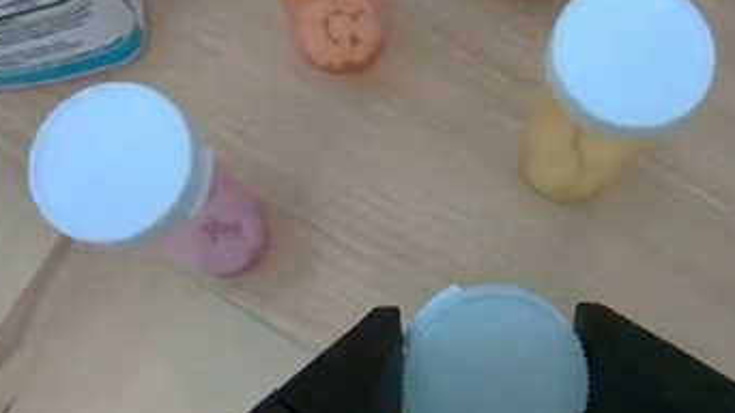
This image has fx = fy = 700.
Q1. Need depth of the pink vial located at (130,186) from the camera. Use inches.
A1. Its depth is about 4.2 inches.

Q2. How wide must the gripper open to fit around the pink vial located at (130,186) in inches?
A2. About 0.9 inches, judging by the image.

